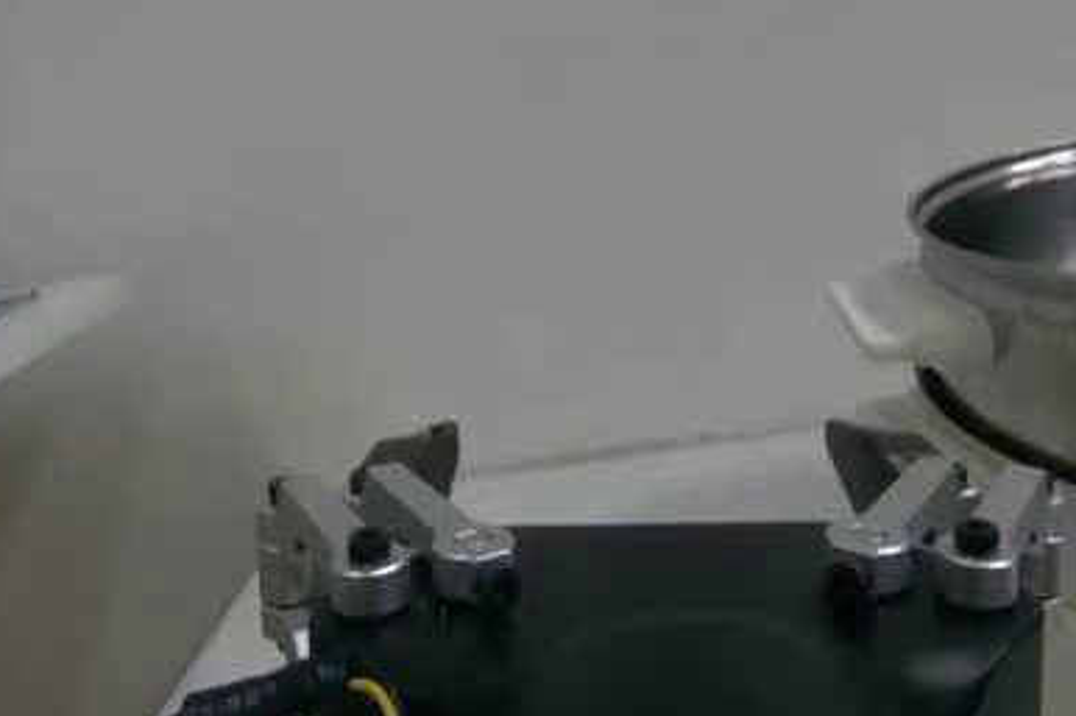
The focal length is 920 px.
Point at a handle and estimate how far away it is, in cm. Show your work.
Pixel: (912, 321)
Endpoints: (840, 314), (985, 314)
Size in pixels = 985 - 840 = 145 px
Actual size ≈ 5.5 cm
Depth = focal length × actual size / size in pixels = 920 × 5.5 / 145 = 34.9 cm
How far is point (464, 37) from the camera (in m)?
0.64
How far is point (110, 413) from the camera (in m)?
0.70
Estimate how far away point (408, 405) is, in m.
0.70
